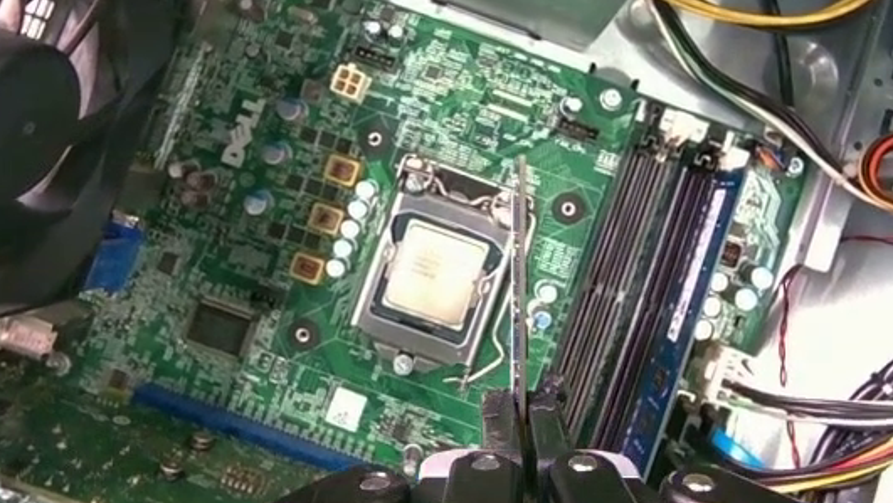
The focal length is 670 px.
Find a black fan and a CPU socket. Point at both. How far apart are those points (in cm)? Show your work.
Black fan: at (51, 98), depth ≈ 15.0 cm
CPU socket: at (439, 266), depth ≈ 23.7 cm
Gap across the image ≈ 9.8 cm
Depth gap = 23.7 - 15.0 = 8.7 cm
Straight-line distance = √(gap across the image² + depth gap²) = √(9.8² + 8.7²) = 13.1 cm
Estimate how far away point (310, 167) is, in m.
0.244
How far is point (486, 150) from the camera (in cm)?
24.6
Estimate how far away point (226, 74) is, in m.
0.246
